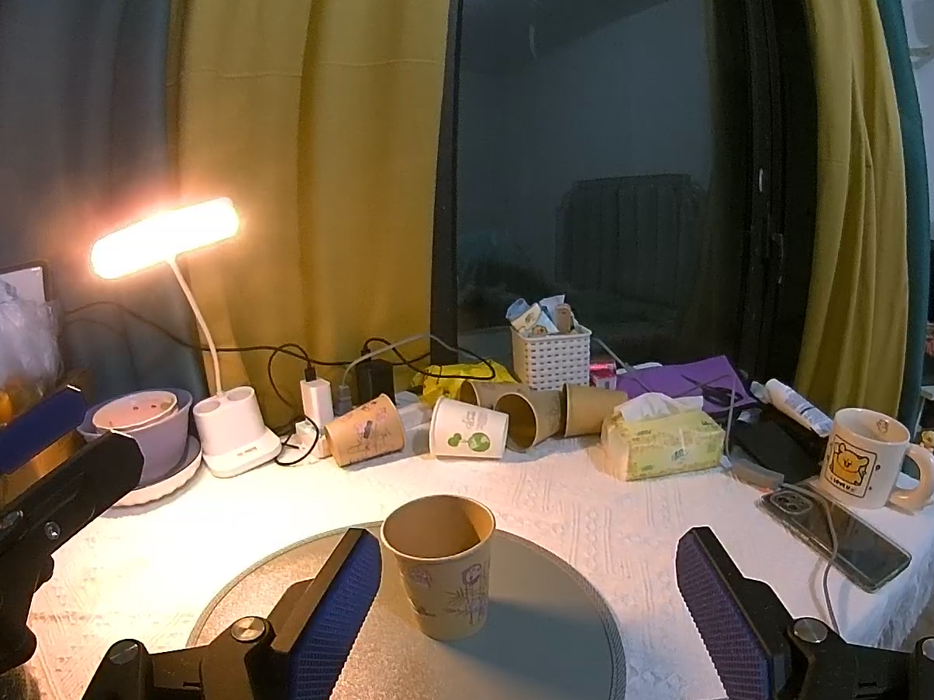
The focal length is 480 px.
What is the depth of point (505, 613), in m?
0.33
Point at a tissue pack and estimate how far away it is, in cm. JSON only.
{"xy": [663, 444], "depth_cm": 50.1}
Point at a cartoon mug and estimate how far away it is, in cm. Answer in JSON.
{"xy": [865, 467], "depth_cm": 41.1}
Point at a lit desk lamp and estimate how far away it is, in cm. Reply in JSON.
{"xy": [167, 238], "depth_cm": 33.9}
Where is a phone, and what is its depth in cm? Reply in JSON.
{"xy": [866, 550], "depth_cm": 34.8}
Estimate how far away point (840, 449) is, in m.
0.43
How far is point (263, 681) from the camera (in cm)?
6.3
